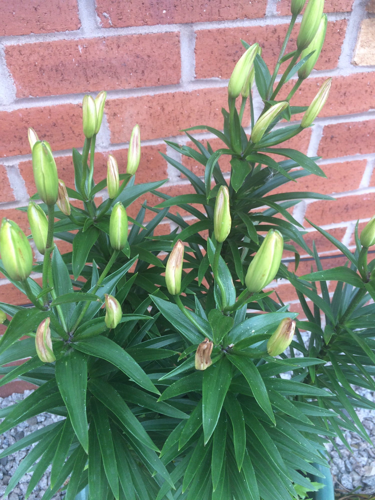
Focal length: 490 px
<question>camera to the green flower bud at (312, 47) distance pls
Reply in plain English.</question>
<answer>The green flower bud at (312, 47) has a depth from the camera of 52.3 cm.</answer>
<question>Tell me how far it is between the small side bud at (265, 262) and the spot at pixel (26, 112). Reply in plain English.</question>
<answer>The actual distance between the small side bud at (265, 262) and the spot at pixel (26, 112) is close to 50.6 cm.</answer>
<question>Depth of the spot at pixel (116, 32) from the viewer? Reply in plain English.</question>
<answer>The estimated depth of the spot at pixel (116, 32) from the camera is 68.7 cm.</answer>
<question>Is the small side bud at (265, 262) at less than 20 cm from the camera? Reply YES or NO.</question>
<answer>NO</answer>
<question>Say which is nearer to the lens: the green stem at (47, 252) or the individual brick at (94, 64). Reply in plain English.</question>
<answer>Out of the green stem at (47, 252) and the individual brick at (94, 64), closest to the camera is the green stem.</answer>
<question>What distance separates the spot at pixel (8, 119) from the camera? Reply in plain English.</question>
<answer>From where the picture was taken, the spot at pixel (8, 119) is about 72.6 cm away.</answer>
